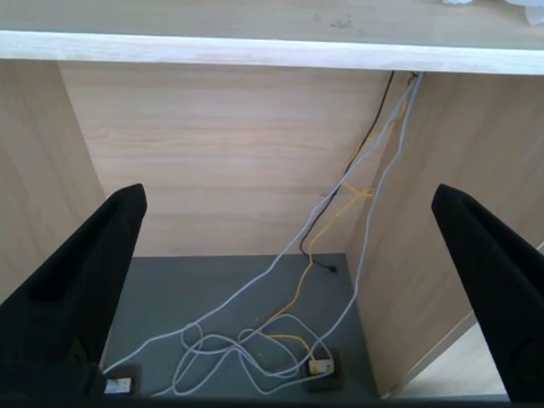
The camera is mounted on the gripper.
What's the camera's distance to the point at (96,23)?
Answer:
257 mm.
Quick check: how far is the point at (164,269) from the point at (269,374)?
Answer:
449 mm.
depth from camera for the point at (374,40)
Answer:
271 mm.
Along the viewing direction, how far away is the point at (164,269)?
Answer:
1198 mm.
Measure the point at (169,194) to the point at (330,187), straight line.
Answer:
436 mm.
